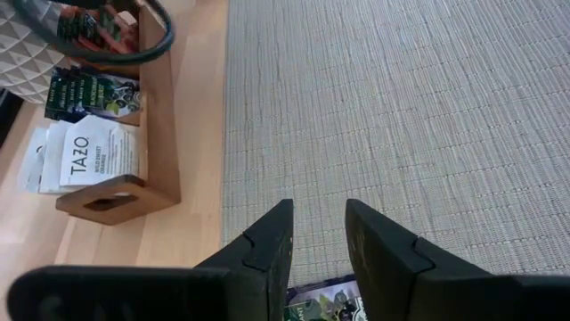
- What's the depth of the dark green packet at [325, 302] in this frame?
(1) 45 centimetres
(2) 21 centimetres
- (2)
- Looking at this photo, what's the depth of the surface at [151, 53]?
(1) 14 centimetres
(2) 30 centimetres
- (2)
- what is distance between the surface at [479, 45] and the dark green packet at [325, 302]
(1) 27 centimetres
(2) 7 centimetres
(3) 14 centimetres
- (1)
- The surface at [409, 107] — depth?
(1) 37 centimetres
(2) 19 centimetres
(3) 26 centimetres
- (3)
- distance from the surface at [411, 52] to the surface at [128, 152]?
(1) 28 centimetres
(2) 10 centimetres
(3) 17 centimetres
(4) 6 centimetres
- (1)
- Depth estimate for the surface at [168, 104], please.
(1) 7 centimetres
(2) 15 centimetres
(3) 32 centimetres
(4) 3 centimetres
- (3)
